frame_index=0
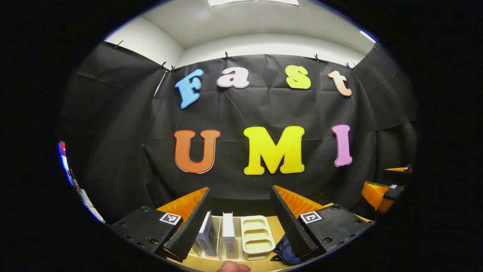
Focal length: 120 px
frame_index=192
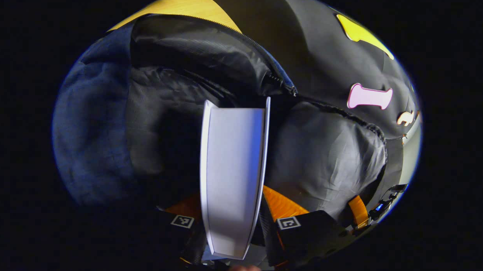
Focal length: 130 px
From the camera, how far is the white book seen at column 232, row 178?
Roughly 74 millimeters from the viewpoint.
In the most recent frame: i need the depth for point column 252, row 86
142 millimeters, roughly.
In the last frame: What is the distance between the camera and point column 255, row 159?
It's 75 millimeters away.
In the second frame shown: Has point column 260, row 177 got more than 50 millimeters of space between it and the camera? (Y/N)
Y
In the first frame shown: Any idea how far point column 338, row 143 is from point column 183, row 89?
Around 1106 millimeters.
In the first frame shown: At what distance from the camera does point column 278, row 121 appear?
Roughly 617 millimeters from the viewpoint.
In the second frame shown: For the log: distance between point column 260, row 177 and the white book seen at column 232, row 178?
Somewhere around 18 millimeters.
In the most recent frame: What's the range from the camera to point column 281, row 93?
Maybe 158 millimeters.
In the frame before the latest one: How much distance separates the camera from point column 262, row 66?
698 millimeters, roughly.
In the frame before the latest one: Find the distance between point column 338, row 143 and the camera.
Somewhere near 524 millimeters.
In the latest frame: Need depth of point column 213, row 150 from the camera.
I'd estimate 76 millimeters.
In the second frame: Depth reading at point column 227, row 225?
I'd estimate 70 millimeters.
